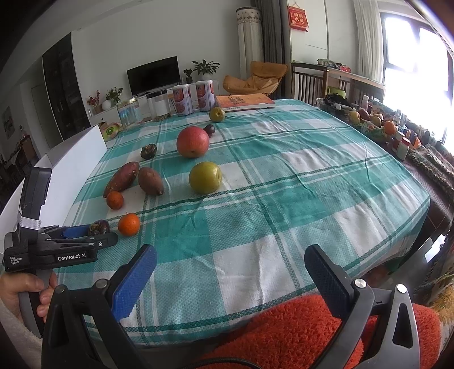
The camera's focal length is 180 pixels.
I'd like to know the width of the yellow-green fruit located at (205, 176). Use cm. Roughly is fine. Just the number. 5
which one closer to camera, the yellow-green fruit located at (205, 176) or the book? yellow-green fruit
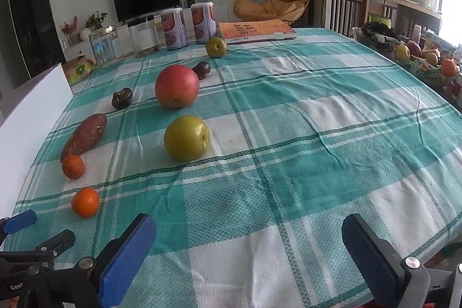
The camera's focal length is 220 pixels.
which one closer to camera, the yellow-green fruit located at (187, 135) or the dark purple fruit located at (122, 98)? yellow-green fruit
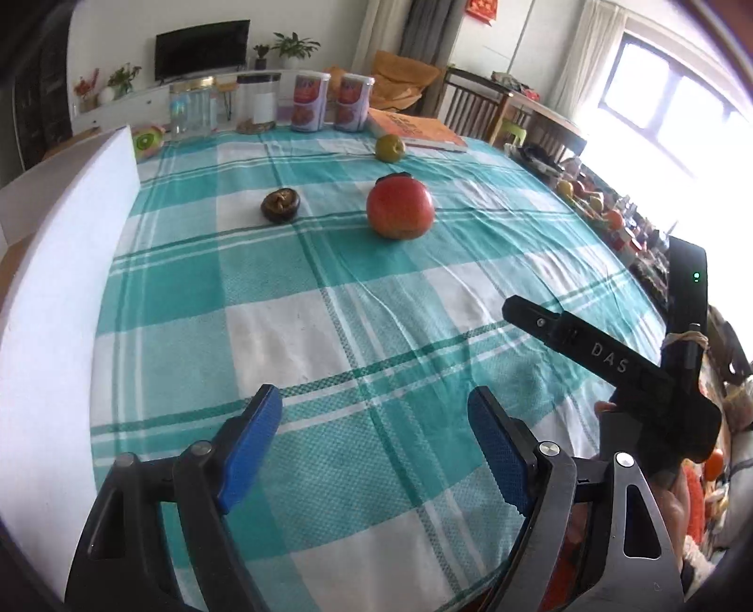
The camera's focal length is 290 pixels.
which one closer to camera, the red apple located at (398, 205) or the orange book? red apple
